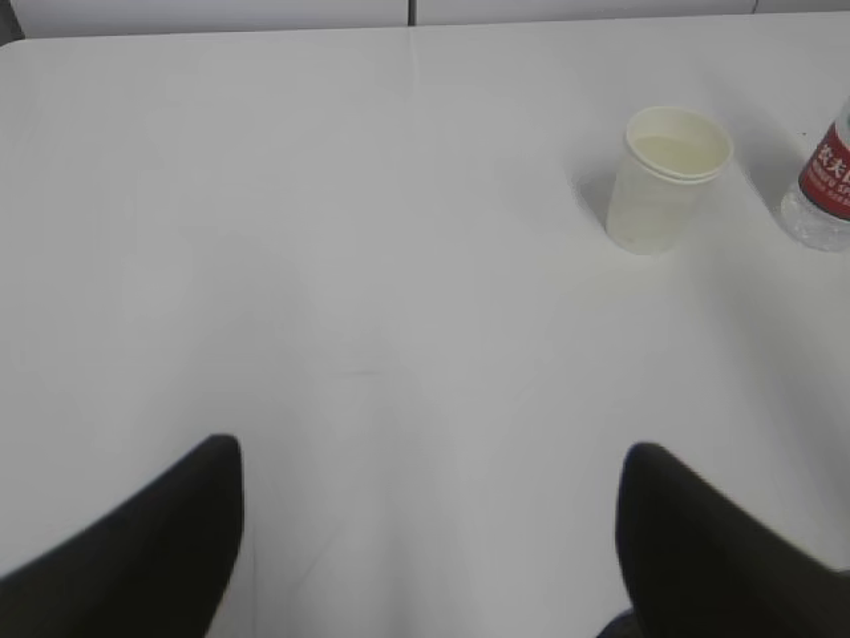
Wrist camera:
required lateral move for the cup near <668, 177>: right
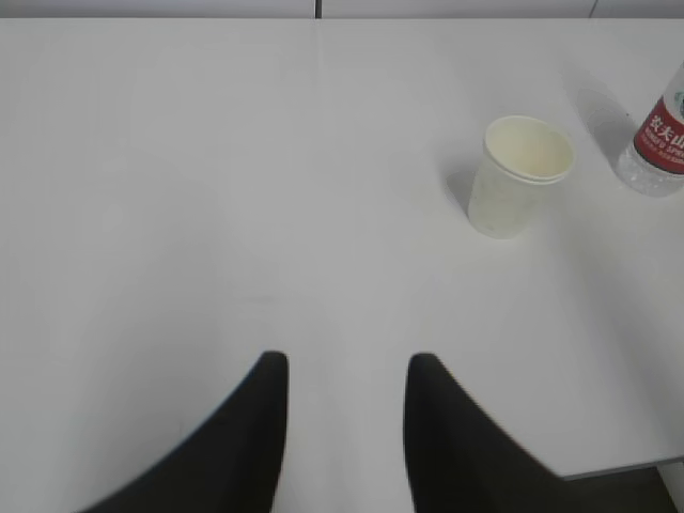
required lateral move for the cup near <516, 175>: right
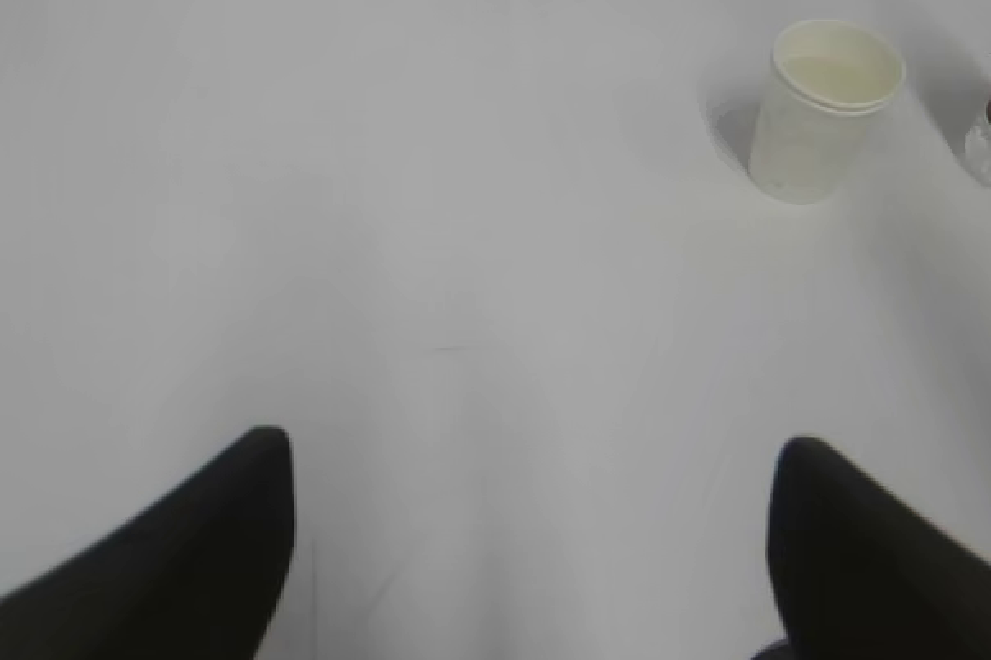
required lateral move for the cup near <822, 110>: right
